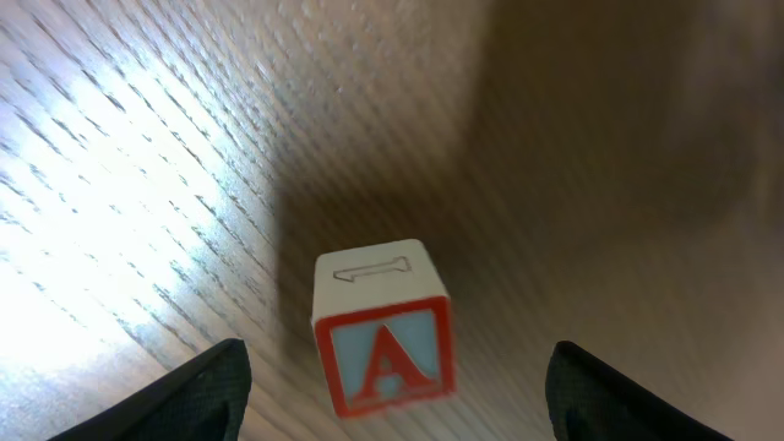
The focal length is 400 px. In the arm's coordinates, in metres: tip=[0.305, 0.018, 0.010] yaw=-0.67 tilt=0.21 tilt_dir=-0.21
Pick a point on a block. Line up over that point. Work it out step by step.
Block: at (382, 330)
Spot straight below the gripper: (391, 362)
Gap right in the picture ≈ -0.003 m
Gap up in the picture ≈ 0.013 m
Picture right, in the arm's axes = (cos(yaw), sin(yaw)) = (cos(-0.67), sin(-0.67)) = (0.784, -0.621)
Picture up, in the arm's axes = (-sin(yaw), cos(yaw)) = (0.621, 0.784)
Move = gap right · picture right + gap up · picture up = -0.003 · (0.784, -0.621) + 0.013 · (0.621, 0.784) = (0.006, 0.012) m
Target = tip + move = (0.305, 0.018) + (0.006, 0.012) = (0.311, 0.030) m
Length of the move = √(0.006² + 0.012²) = 0.013 m
Lined up to begin with (within 0.02 m)? 0.013 < 0.02, so yes
